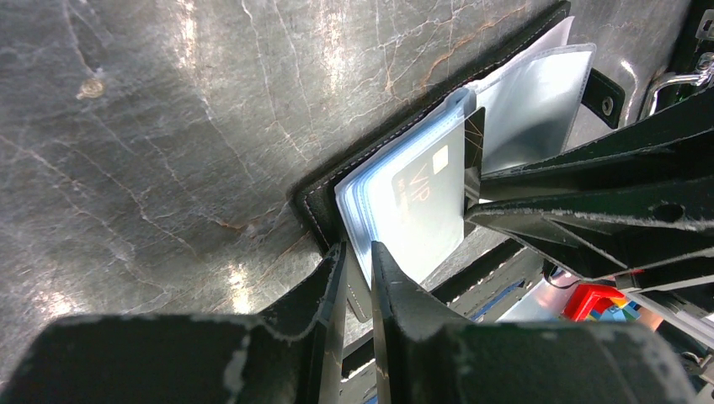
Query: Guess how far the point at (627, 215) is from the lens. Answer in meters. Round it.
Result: 0.15 m.
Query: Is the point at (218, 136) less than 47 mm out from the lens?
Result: No.
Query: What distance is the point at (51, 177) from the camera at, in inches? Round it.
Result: 3 in.
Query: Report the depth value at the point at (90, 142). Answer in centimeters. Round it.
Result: 8 cm.
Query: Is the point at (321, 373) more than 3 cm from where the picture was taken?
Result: Yes.
